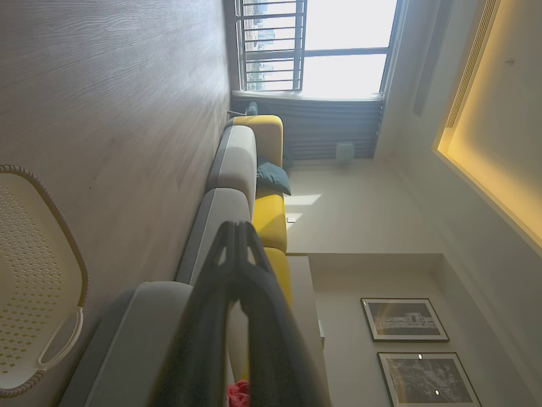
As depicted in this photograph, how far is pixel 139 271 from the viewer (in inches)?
38.66

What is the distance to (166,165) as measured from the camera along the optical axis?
124.9 cm

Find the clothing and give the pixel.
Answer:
(238, 395)

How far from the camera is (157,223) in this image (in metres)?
1.16

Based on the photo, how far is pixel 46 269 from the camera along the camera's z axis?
463 millimetres

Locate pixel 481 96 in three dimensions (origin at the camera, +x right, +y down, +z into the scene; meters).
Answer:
(2.064, -1.055, 2.795)

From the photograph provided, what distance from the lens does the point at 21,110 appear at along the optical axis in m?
0.49

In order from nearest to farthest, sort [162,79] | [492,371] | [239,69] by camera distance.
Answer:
1. [162,79]
2. [492,371]
3. [239,69]

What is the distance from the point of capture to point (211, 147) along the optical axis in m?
2.16

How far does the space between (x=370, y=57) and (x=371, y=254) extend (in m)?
2.51

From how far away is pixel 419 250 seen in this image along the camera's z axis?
2.53 metres

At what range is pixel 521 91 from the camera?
7.922 feet

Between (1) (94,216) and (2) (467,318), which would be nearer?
(1) (94,216)

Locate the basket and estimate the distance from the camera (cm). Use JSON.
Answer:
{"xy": [14, 254], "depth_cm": 43.8}

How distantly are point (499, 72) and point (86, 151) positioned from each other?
11.227ft

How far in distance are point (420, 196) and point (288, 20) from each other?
2.49 meters

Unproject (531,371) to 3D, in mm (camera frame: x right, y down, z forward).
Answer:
(1643, 1061, 1804)

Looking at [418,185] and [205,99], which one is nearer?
[205,99]

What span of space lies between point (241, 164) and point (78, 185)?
4.890 feet

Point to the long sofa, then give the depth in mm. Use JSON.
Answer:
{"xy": [235, 168], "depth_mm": 2037}
